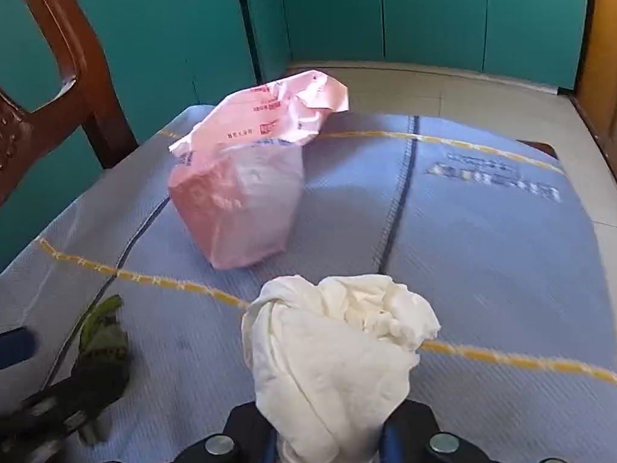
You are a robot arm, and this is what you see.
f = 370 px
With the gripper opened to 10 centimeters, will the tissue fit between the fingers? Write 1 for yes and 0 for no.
1
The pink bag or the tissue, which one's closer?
The tissue.
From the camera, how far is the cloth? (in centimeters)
Looks like 18 centimeters.
